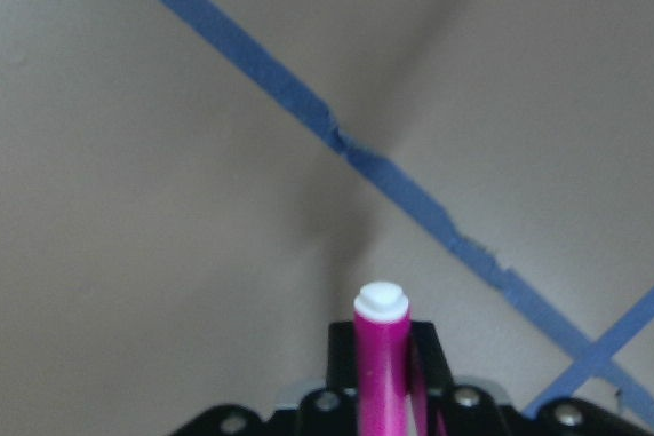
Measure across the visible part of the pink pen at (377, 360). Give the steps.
True span ≈ 1.4 cm
Opposite edges: (356, 360), (407, 360)
Span in pixels = 407 - 356 = 51 px
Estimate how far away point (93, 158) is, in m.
0.172
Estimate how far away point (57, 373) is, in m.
0.191
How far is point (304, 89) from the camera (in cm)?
16.9
